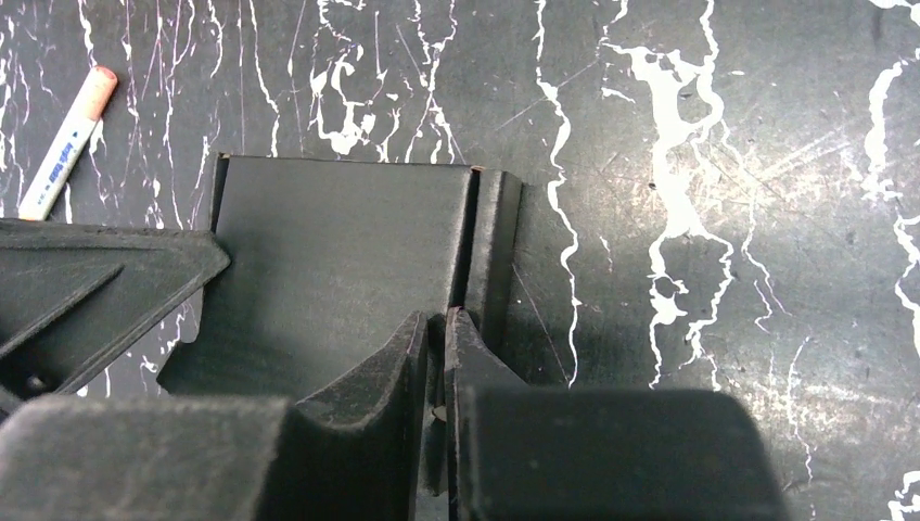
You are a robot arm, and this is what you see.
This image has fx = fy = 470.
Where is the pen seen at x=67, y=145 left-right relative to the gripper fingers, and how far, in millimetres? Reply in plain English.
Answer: 229 mm left to line up with the pen seen at x=67, y=145.
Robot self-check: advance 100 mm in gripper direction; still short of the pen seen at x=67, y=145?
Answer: yes
